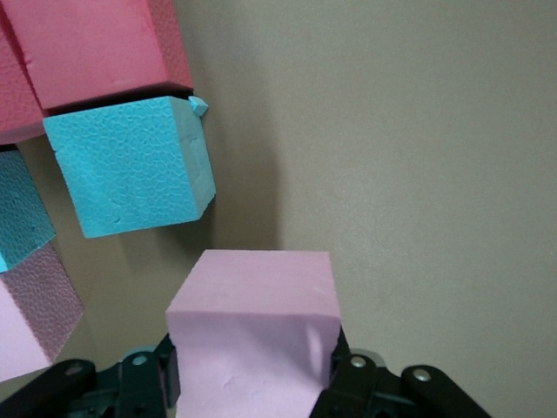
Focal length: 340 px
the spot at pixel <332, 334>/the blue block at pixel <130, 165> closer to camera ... The spot at pixel <332, 334>
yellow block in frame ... No
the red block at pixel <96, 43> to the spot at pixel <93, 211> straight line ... 7.4 centimetres
